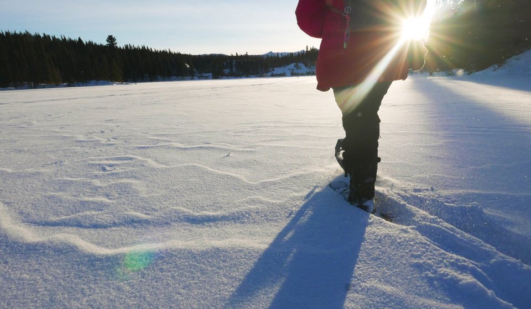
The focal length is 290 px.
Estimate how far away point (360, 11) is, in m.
1.78
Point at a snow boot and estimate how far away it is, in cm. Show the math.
Pixel: (363, 185)
Endpoints: (362, 208), (364, 163)
Size in the image = √((364 − 362)² + (208 − 163)²) = 45 px
Physical size ≈ 29.0 cm
Depth = focal length × physical size / size in the image = 290 × 29.0 / 45 = 186.9 cm
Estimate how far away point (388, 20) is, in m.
1.82
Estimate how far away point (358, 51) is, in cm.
181.6
